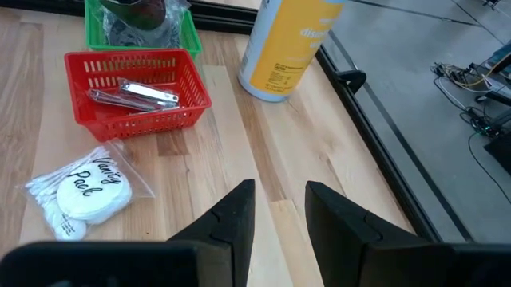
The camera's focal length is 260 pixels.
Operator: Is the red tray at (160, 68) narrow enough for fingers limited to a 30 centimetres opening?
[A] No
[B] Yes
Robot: [B] Yes
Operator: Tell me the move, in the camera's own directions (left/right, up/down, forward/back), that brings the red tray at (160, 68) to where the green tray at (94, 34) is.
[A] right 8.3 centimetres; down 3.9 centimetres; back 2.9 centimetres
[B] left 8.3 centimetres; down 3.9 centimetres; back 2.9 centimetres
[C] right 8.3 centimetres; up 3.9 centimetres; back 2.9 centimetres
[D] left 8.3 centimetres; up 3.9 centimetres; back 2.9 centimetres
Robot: [D] left 8.3 centimetres; up 3.9 centimetres; back 2.9 centimetres
